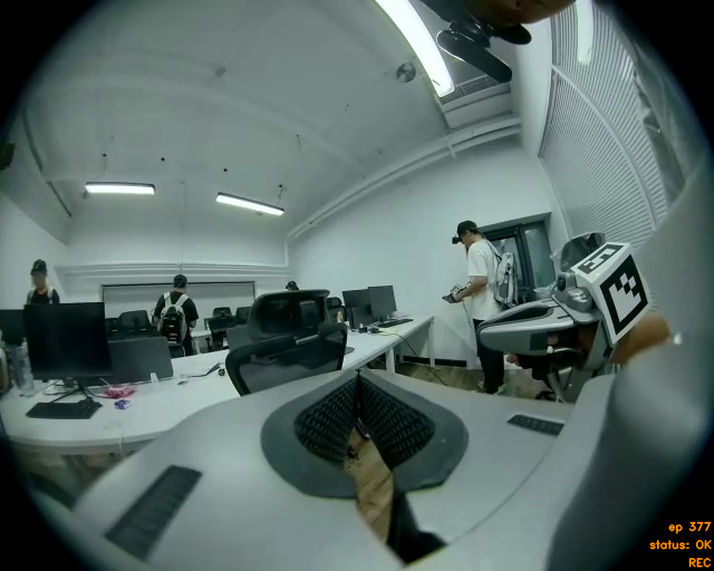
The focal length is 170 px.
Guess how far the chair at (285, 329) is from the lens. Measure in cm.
55
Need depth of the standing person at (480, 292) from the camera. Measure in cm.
124
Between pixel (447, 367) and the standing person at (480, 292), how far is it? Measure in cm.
138
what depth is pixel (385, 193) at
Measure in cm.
266
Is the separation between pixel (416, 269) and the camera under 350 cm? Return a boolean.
true
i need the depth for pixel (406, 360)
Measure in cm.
249
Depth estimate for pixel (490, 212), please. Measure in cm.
175
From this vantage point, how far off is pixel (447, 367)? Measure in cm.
206
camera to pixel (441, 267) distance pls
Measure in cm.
218
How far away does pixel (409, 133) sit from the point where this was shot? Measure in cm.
196
